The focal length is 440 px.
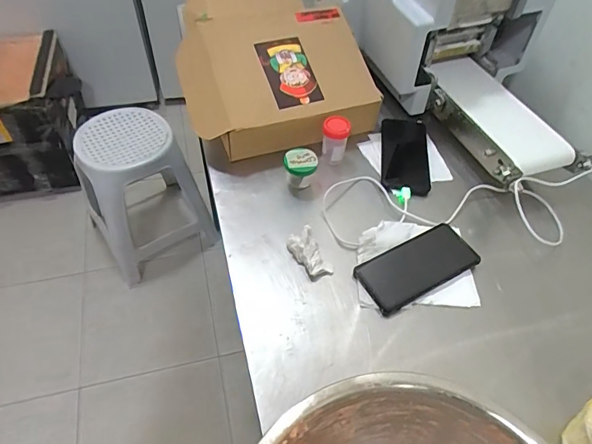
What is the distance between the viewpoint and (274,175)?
2.278 feet

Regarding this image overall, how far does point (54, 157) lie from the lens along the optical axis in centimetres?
151.3

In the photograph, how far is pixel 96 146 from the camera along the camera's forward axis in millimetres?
1252

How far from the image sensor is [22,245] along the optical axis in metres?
1.527

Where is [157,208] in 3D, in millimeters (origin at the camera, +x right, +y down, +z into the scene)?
(-511, -48, 1617)

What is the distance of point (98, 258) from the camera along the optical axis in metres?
1.526

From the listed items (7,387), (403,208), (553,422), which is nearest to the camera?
(553,422)

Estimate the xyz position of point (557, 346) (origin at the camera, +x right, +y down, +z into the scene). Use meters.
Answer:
(0.332, 0.158, 0.555)

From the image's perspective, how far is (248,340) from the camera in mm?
523

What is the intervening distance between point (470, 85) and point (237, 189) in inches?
16.74

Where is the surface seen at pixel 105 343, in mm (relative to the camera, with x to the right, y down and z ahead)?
(-583, 371, 1342)

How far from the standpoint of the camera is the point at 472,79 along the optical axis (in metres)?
0.743

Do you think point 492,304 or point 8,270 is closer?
point 492,304

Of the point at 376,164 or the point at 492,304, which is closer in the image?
the point at 492,304

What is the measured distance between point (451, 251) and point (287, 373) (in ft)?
0.912

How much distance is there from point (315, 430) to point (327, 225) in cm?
30.9

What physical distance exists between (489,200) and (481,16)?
0.279 meters

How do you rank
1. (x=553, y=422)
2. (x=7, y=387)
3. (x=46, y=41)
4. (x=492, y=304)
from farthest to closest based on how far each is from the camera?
(x=46, y=41)
(x=7, y=387)
(x=492, y=304)
(x=553, y=422)

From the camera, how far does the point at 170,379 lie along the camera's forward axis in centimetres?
127.0

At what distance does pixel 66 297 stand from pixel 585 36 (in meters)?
1.522

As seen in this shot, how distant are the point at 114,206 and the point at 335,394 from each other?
107.3 centimetres

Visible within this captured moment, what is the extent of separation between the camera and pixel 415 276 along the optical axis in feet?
1.910
